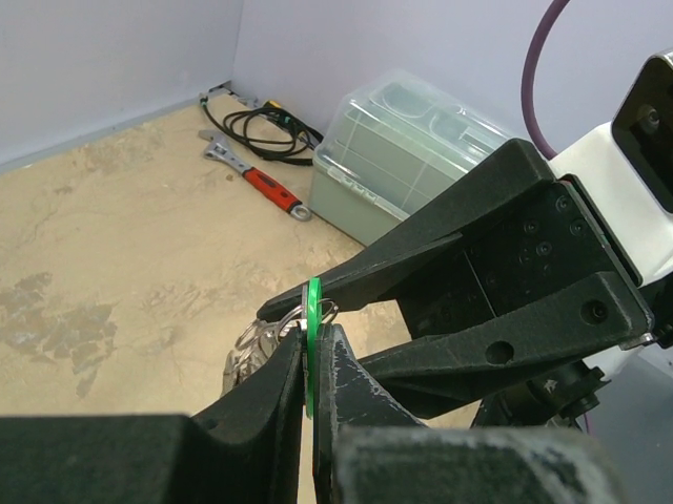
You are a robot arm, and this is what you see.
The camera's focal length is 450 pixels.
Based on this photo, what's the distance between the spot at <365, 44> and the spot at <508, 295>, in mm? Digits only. 710
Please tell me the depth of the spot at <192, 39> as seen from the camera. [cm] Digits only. 82.2
